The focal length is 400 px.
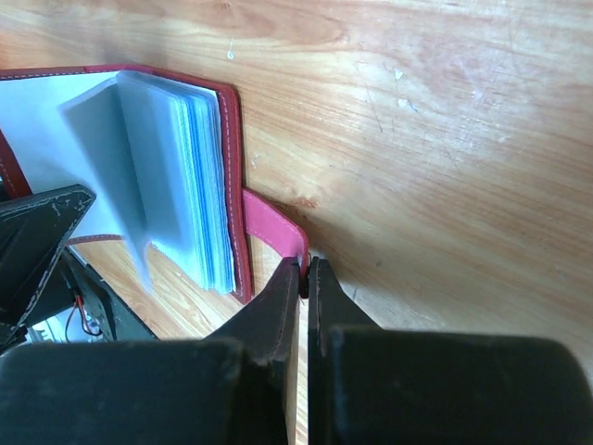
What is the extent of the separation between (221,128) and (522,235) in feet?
0.36

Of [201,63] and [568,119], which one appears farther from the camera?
[201,63]

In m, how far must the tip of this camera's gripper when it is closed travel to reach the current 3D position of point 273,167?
0.04

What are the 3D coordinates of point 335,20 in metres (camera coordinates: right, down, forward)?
(0.011, -0.055, 0.107)

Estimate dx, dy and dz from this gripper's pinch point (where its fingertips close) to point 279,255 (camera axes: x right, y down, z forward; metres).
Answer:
(-0.004, -0.003, 0.019)

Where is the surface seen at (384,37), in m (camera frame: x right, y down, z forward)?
(0.022, -0.047, 0.099)

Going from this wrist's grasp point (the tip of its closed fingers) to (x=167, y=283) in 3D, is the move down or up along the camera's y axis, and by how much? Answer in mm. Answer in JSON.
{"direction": "down", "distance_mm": 25}

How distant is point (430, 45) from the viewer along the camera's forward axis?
3.62 inches

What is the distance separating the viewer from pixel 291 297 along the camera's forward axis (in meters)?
0.10

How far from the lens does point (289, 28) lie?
119mm

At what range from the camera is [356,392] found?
3.2 centimetres

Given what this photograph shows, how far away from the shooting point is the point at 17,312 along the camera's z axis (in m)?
0.21

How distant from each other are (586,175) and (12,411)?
9.8 centimetres

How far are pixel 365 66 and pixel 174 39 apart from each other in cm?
9.5

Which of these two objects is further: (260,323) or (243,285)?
(243,285)

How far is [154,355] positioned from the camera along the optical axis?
1.32 inches

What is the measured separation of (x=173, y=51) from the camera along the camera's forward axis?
166 mm

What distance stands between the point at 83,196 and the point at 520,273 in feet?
0.70

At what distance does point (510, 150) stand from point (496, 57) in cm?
2.1

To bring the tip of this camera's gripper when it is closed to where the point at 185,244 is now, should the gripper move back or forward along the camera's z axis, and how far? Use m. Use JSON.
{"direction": "forward", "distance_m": 0.045}

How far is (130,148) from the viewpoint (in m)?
0.20

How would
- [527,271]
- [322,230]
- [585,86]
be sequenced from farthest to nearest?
[322,230]
[527,271]
[585,86]

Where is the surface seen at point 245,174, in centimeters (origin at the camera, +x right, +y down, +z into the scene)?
(-2.1, -2.0, 16.4)

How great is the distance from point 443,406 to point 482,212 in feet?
0.26

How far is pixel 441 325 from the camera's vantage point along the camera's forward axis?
121 mm

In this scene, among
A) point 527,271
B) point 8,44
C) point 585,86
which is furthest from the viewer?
point 8,44

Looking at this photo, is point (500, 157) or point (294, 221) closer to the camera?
point (500, 157)
